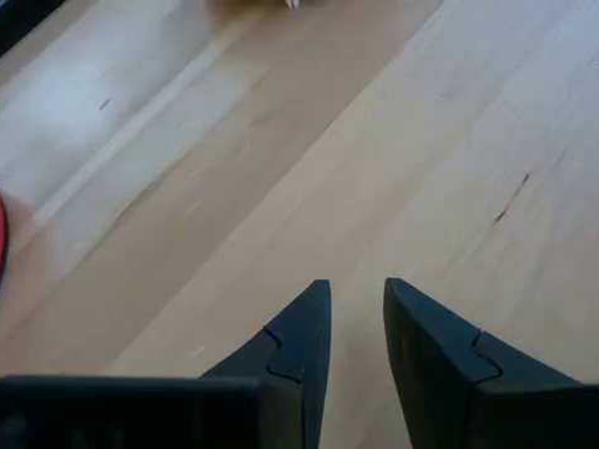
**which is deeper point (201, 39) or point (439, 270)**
point (201, 39)

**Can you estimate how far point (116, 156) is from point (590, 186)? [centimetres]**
approx. 19.5cm

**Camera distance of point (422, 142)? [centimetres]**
approx. 15.4cm

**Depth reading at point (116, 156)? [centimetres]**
approx. 19.4cm

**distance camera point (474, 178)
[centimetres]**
approx. 14.2cm

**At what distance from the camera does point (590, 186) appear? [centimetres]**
approx. 13.0cm

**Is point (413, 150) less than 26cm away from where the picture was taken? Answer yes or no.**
yes

